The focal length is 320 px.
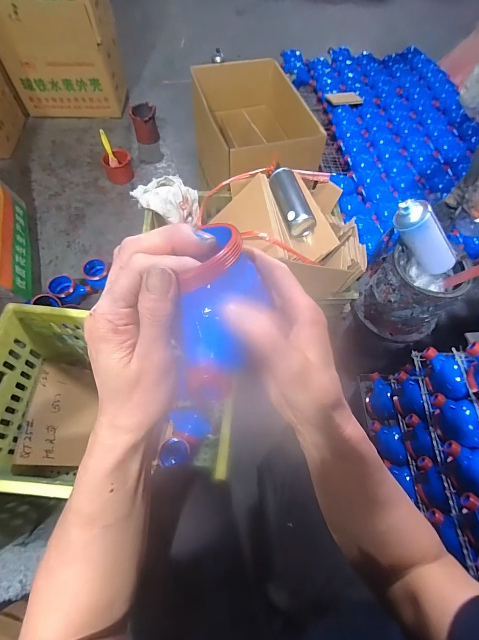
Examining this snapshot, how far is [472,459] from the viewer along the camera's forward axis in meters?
0.525

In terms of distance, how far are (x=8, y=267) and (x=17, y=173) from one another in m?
0.554

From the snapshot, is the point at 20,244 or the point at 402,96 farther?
the point at 402,96

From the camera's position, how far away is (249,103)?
104.8 centimetres

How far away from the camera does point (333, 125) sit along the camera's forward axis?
1.254m

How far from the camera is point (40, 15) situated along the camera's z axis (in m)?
1.144

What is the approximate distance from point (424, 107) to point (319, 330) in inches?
59.23

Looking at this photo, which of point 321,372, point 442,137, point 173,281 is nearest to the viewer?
point 173,281

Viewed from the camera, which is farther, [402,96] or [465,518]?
[402,96]

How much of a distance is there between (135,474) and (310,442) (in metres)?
0.139

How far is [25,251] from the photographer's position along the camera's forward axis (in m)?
1.033

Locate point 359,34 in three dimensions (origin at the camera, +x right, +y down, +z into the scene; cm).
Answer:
(70.2, -166.1, 190.8)

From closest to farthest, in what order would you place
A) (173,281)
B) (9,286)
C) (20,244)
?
(173,281) → (9,286) → (20,244)

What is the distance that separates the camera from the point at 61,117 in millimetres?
1440

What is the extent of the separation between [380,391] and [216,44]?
205.8cm

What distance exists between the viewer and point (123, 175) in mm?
1259

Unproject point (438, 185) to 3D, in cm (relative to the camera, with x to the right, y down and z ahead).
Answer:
(66.7, -45.1, 108.0)

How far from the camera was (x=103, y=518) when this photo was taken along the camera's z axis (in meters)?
0.234

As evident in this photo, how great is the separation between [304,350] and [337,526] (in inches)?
7.82

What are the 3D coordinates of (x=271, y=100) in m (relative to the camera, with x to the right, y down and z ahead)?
(0.103, -0.698, 1.045)

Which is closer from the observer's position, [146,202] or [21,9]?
[146,202]

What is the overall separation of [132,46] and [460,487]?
2216 millimetres

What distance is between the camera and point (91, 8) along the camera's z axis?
114.4 cm
